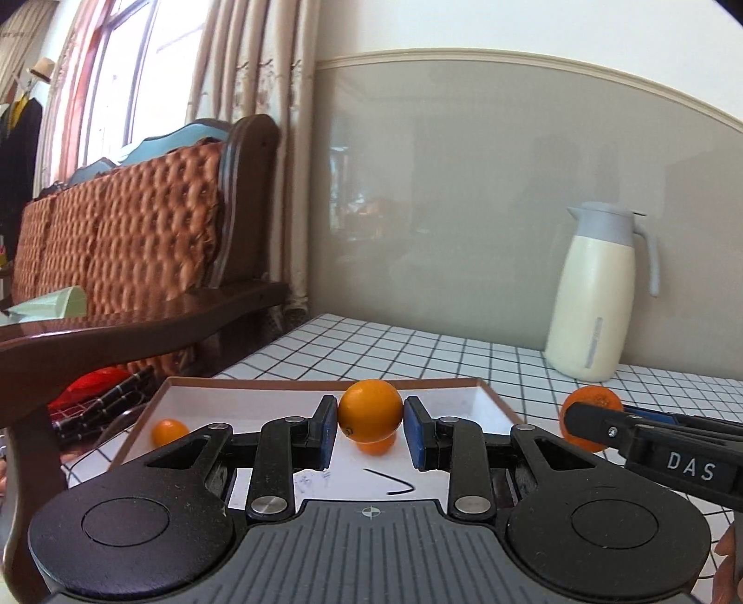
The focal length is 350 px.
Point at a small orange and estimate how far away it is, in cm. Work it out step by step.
Location: (370, 410)
Edge pixels: (370, 379), (370, 443)
Span in the image = 443 − 379 = 64 px
Real span ≈ 2.8 cm
Depth = focal length × real span / span in the image = 350 × 2.8 / 64 = 15.3 cm
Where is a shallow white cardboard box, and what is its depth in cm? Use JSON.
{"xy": [249, 403], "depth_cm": 32.5}
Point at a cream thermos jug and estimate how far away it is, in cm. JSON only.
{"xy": [592, 311], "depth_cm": 43.6}
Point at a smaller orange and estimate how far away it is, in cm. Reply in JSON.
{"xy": [166, 430], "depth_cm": 25.2}
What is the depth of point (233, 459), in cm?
8.8
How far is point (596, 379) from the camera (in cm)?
45.4
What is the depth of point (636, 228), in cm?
41.1
